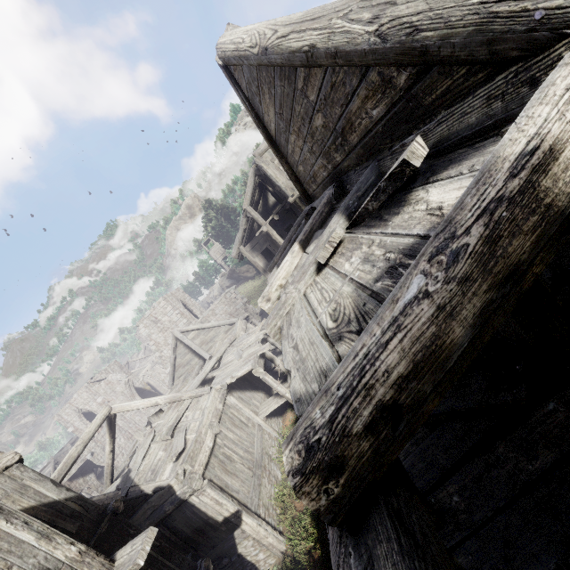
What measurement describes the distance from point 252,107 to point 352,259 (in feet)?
15.9

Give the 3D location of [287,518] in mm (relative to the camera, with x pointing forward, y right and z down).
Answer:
(10719, 84, 8793)

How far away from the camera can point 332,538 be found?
133cm

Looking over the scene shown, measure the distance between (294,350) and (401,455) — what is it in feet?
9.74

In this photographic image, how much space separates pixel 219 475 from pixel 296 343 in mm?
10966

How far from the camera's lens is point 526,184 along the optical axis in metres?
1.04

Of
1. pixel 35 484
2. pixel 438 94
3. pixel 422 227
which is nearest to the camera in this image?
pixel 422 227

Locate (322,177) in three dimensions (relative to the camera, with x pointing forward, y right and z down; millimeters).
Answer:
(5914, 785, -2227)

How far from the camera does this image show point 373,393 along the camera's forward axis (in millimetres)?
1133

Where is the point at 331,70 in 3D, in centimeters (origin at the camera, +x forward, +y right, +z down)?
(267, 44, -201)

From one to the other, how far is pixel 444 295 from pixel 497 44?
1.29m

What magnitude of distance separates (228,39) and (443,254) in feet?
16.2

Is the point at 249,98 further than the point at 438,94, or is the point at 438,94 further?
the point at 249,98

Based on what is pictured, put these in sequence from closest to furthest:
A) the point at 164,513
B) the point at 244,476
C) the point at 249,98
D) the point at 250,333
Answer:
the point at 249,98 < the point at 164,513 < the point at 244,476 < the point at 250,333

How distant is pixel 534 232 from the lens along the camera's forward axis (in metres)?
1.04

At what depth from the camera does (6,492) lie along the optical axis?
5.91 meters

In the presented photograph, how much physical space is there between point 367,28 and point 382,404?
2.40 metres

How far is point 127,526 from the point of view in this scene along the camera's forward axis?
22.8ft

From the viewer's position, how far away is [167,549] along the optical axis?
7207mm

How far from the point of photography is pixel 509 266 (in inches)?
41.7

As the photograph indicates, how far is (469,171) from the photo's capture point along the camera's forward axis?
5.21ft

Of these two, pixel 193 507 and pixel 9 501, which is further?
pixel 193 507

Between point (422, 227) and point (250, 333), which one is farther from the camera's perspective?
point (250, 333)
